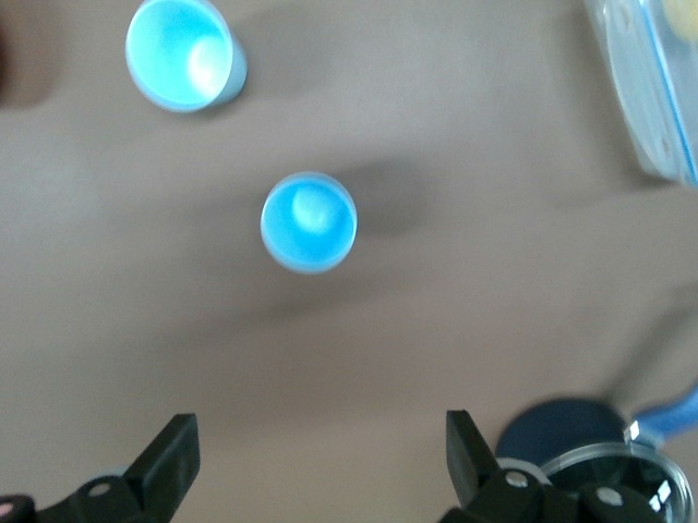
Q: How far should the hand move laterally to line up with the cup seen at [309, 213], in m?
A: My estimate is 0.028 metres to the left.
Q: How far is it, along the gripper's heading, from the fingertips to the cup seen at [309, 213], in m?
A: About 0.254 metres.
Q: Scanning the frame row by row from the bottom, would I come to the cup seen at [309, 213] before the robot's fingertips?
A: No.
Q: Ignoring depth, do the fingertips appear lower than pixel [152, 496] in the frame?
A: No.
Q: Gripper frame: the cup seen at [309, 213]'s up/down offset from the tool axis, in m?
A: Should be 0.079 metres up.
